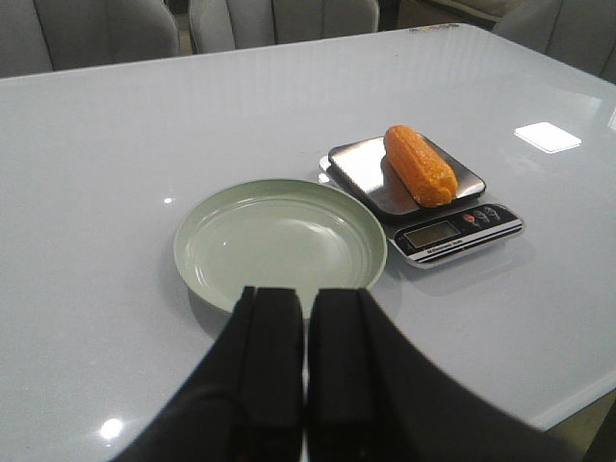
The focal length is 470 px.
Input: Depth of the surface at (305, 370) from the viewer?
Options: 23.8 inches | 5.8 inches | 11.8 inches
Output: 11.8 inches
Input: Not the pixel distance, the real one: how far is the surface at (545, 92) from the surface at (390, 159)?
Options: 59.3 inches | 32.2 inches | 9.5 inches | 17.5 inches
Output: 17.5 inches
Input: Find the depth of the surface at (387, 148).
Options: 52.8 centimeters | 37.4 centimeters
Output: 52.8 centimeters
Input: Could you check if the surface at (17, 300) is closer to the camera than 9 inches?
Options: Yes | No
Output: No
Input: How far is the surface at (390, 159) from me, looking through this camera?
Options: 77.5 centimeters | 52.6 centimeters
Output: 52.6 centimeters
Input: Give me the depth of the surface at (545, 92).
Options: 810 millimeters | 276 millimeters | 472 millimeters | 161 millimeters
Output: 810 millimeters
